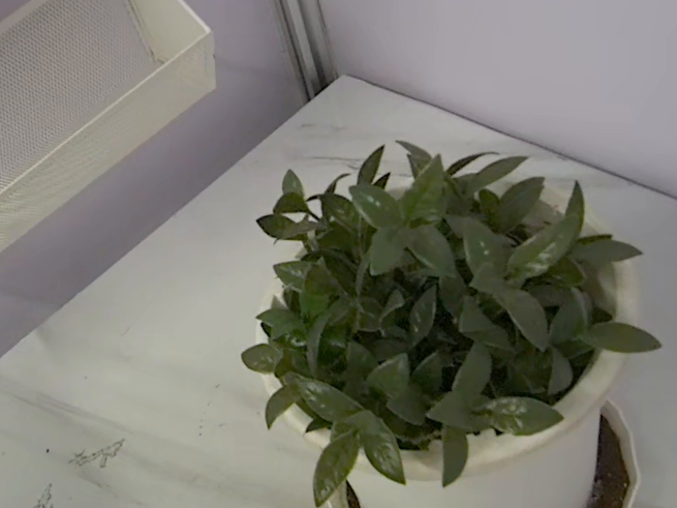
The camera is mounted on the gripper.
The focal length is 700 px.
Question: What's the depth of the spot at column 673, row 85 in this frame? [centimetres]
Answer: Around 49.2 cm.

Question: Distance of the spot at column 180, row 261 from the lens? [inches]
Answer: Around 24.8 in.

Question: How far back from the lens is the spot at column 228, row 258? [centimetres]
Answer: Around 61.5 cm.

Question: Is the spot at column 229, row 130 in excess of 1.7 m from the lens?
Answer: No.

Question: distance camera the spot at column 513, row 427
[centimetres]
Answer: Around 25.9 cm.

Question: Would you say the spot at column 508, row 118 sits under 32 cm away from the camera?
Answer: No.

